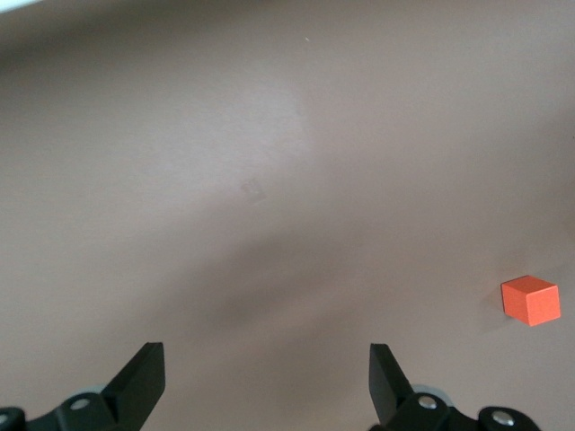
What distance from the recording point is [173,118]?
1.379 feet

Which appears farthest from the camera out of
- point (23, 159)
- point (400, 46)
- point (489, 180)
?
point (489, 180)

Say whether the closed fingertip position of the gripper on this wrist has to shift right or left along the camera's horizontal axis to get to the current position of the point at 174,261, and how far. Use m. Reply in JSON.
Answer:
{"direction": "left", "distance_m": 0.137}

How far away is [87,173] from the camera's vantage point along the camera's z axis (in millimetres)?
413

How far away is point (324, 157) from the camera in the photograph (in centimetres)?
45.5

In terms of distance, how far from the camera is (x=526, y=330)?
540mm

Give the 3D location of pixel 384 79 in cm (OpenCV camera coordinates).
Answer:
(12.3, -18.3, 45.4)

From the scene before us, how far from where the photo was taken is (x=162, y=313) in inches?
17.64

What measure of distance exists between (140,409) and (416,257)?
0.435m

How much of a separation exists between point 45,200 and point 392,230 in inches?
17.31

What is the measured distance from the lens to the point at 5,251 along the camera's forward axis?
16.14 inches

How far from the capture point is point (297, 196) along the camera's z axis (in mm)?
456

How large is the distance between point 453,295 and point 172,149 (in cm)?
44.1

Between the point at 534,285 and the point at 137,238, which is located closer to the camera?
the point at 137,238

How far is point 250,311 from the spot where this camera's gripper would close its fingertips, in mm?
311

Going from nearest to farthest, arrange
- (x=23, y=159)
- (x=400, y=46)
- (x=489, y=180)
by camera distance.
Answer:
1. (x=23, y=159)
2. (x=400, y=46)
3. (x=489, y=180)

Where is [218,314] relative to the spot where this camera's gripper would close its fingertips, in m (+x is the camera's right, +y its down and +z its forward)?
(-0.084, 0.064, 0.296)

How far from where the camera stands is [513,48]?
47.7 centimetres

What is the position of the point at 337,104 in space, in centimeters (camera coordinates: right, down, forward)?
(6.1, -14.8, 44.9)

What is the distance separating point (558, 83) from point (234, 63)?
0.458 metres

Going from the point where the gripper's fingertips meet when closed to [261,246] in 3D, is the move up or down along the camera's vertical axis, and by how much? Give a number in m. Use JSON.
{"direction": "up", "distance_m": 0.027}

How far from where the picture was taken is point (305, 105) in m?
0.442

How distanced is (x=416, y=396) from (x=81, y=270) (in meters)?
0.435

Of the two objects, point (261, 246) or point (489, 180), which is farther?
point (489, 180)

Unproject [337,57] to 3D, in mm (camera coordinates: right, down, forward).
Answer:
(60, -207, 441)

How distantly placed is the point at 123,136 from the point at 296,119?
0.211 m
